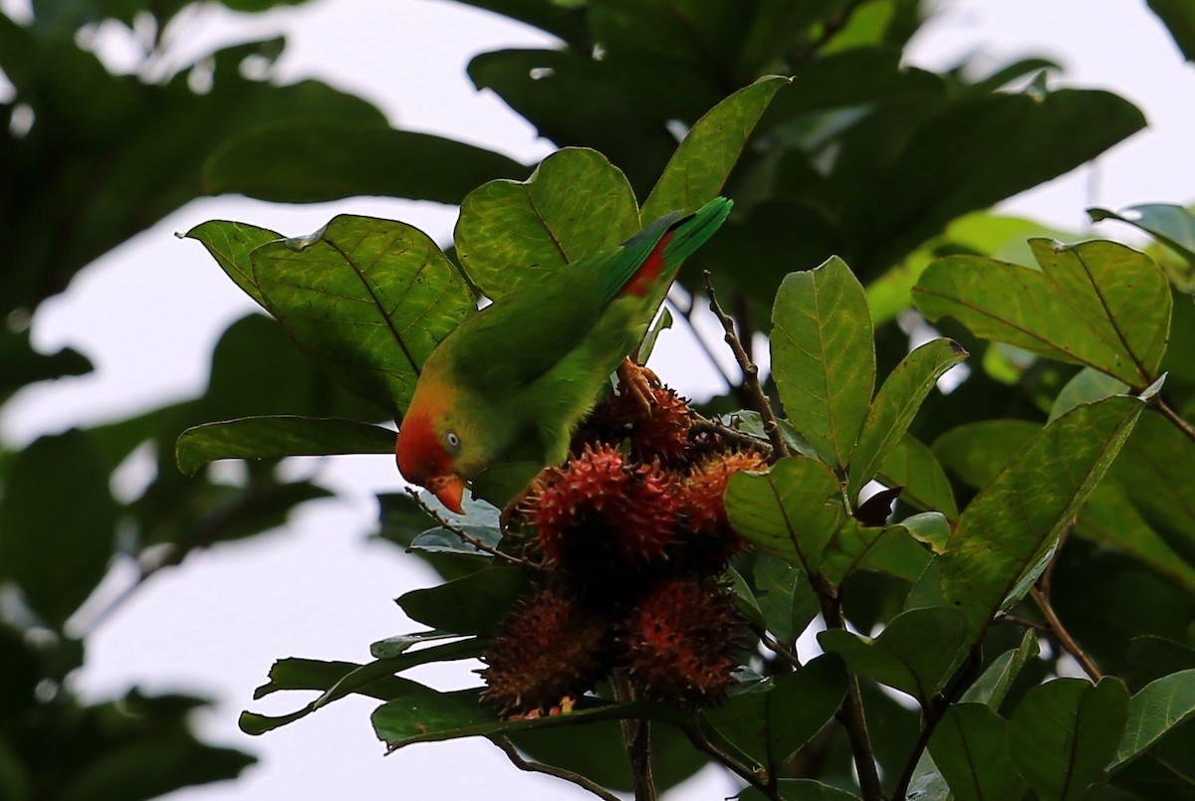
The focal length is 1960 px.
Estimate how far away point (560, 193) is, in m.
0.572
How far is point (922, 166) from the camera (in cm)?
82.1
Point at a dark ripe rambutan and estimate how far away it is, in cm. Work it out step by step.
Position in the image: (602, 511)
Edges: (530, 513), (676, 509)
Span in the image = √((676 - 530)² + (513 - 509)²) = 146 px
Actual span ≈ 3.9 cm
Distance = focal length · actual span / span in the image = 1960 · 3.9 / 146 = 52.4 cm
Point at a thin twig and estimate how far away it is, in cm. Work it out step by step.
Position in the image: (748, 375)
Edges: (705, 273), (782, 456)
Span in the image = √((782 - 705)² + (456 - 273)²) = 199 px
Actual span ≈ 5.3 cm
Distance = focal length · actual span / span in the image = 1960 · 5.3 / 199 = 52.2 cm
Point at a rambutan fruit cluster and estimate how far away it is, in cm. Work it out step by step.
Position in the image: (627, 562)
Edges: (585, 692), (680, 398)
Span in the image = √((680 - 585)² + (692 - 398)²) = 309 px
Actual span ≈ 8.3 cm
Distance = focal length · actual span / span in the image = 1960 · 8.3 / 309 = 52.6 cm
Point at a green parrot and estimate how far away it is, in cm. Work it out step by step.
Position in the image: (540, 357)
Edges: (404, 477), (727, 199)
Span in the image = √((727 - 404)² + (477 - 199)²) = 426 px
Actual span ≈ 14.2 cm
Distance = focal length · actual span / span in the image = 1960 · 14.2 / 426 = 65.3 cm
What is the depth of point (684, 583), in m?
0.526
